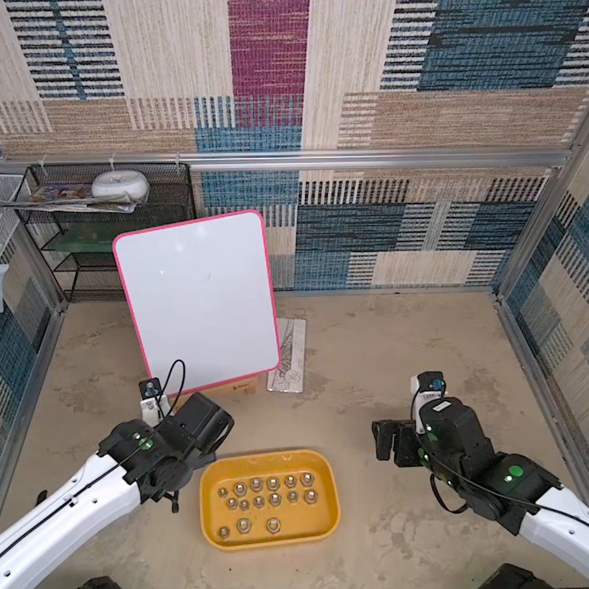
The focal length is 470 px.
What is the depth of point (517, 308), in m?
1.218
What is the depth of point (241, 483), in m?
0.897
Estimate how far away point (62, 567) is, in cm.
46.9
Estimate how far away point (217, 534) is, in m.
0.837
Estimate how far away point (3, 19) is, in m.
0.765
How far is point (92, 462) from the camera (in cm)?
50.4
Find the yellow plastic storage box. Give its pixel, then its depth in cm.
(274, 498), 87.8 cm
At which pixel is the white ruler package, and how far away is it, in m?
(288, 376), 1.056 m
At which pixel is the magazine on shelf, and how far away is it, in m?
(50, 198), 0.925 m
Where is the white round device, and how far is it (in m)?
(128, 185), 0.901 m
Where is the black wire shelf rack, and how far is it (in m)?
(75, 213), 0.816 m
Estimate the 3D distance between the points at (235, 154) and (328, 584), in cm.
83.8
